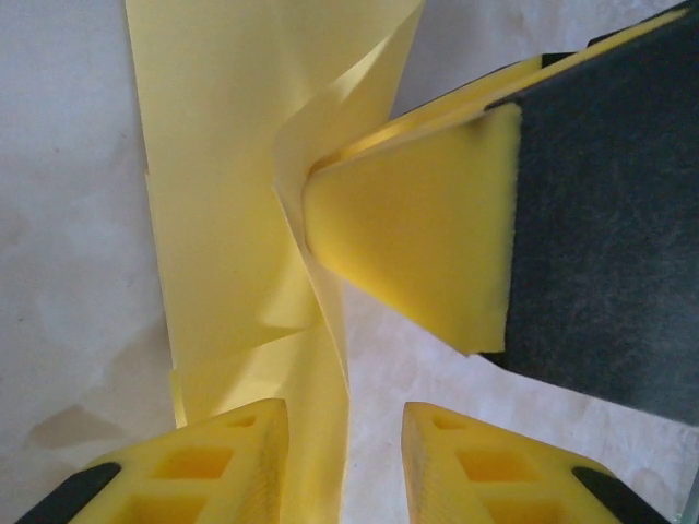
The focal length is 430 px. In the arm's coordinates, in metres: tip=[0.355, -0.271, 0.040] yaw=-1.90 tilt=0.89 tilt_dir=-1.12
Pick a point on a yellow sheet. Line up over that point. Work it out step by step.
Yellow sheet: pixel (256, 86)
Going straight down, the gripper lands at: (288, 406)
Gap right in the picture ≈ -0.014 m
Gap up in the picture ≈ 0.081 m
Picture right, in the arm's axes = (cos(yaw), sin(yaw)) = (cos(-1.90), sin(-1.90)) = (-0.323, -0.946)
Picture up, in the arm's axes = (-sin(yaw), cos(yaw)) = (0.946, -0.323)
Move = gap right × picture right + gap up × picture up = -0.014 × (-0.323, -0.946) + 0.081 × (0.946, -0.323) = (0.081, -0.013) m
New position = tip + move = (0.355, -0.271) + (0.081, -0.013) = (0.436, -0.284) m
Distance to move = √(0.081² + (-0.013)²) = 0.082 m
Lined up before the move (within 0.02 m)? 0.082 ≥ 0.02, so no
